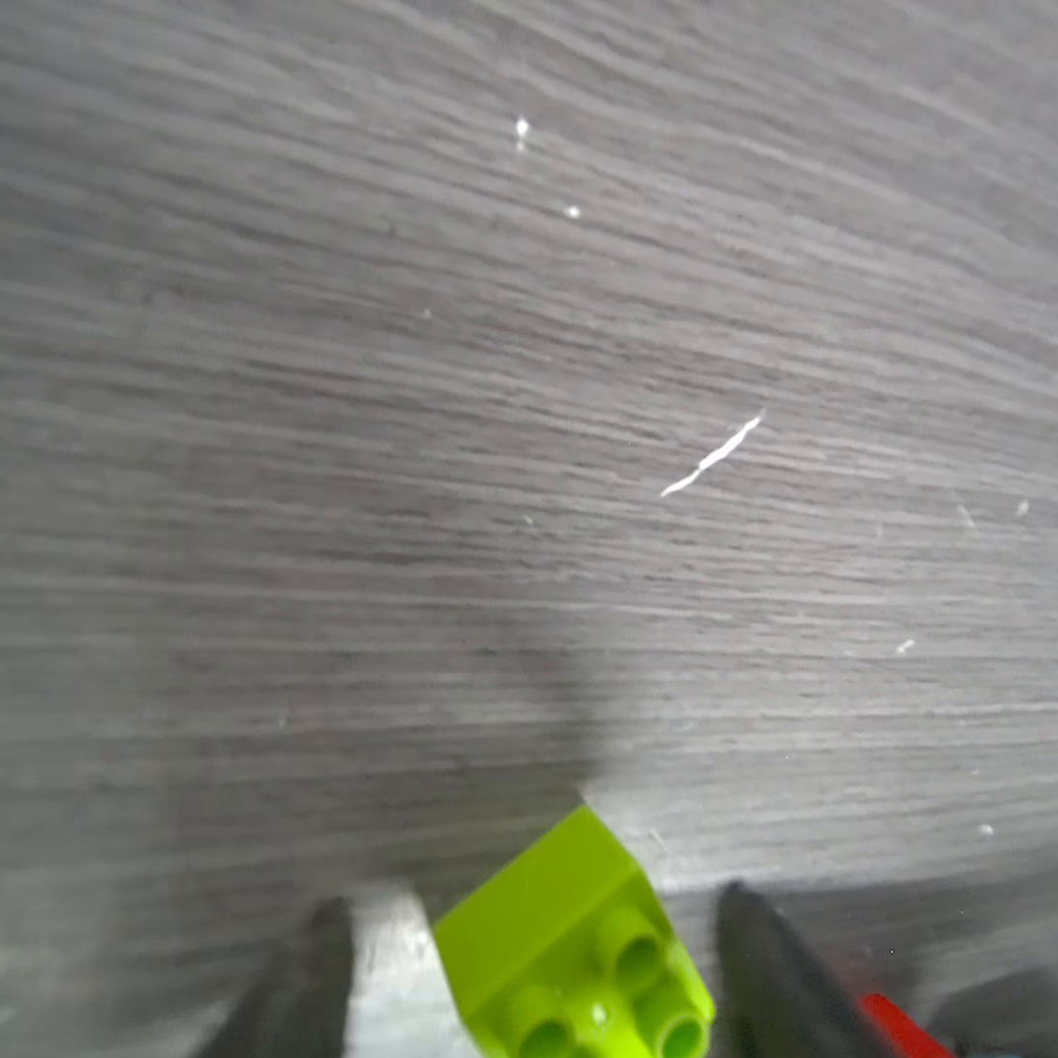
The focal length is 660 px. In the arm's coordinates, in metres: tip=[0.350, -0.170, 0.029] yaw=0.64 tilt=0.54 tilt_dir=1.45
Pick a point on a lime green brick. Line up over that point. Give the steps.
Lime green brick: at (574, 1005)
Going straight down, the gripper lands at: (498, 888)
Gap right in the image ~ 0.005 m
Gap up in the image ~ -0.007 m
Image right, in the arm's axes = (cos(yaw), sin(yaw)) = (cos(0.64), sin(0.64)) = (0.802, 0.597)
Image up, in the arm's axes = (-sin(yaw), cos(yaw)) = (-0.597, 0.802)
Move = gap right * image right + gap up * image up = 0.005 * (0.802, 0.597) + (-0.007) * (-0.597, 0.802) = (0.008, -0.003) m
Target = tip + move = (0.350, -0.170) + (0.008, -0.003) = (0.358, -0.173) m
Length of the move = sqrt(0.008**2 + (-0.003)**2) = 0.009 m
Already lined up (within 0.02 m)? 0.009 < 0.02, so yes
